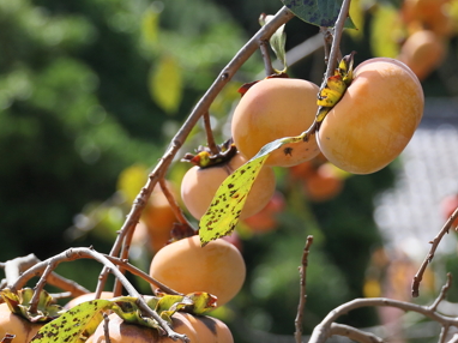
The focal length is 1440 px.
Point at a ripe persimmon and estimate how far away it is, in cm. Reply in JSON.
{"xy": [373, 116], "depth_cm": 86.1}
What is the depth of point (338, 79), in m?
0.89
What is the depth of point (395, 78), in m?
0.87
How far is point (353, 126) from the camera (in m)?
0.87
